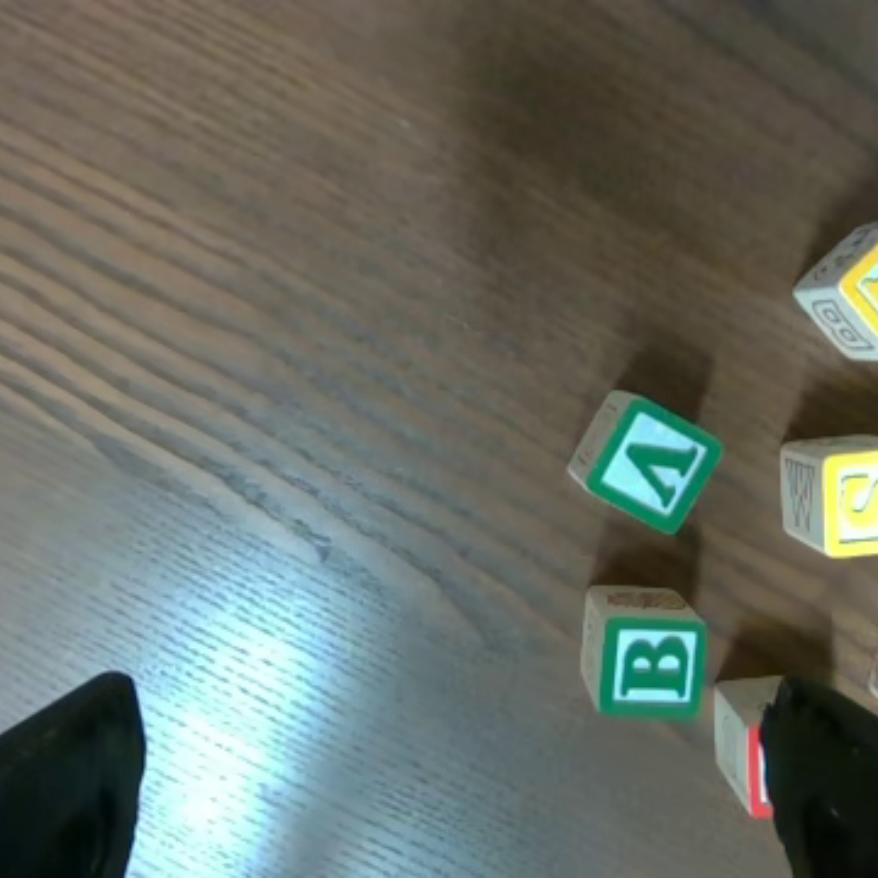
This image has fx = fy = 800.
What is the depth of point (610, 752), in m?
0.265
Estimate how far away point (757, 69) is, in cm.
23.9
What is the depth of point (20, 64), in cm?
23.8
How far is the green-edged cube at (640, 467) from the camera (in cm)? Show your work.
Actual size: about 3.1 cm
Edges: (618, 508), (671, 412)
Apparent size = sqrt((671 - 618)^2 + (508 - 412)^2) = 110 px
Depth = focal length * actual size / apparent size = 800 * 3.1 / 110 = 22.5 cm
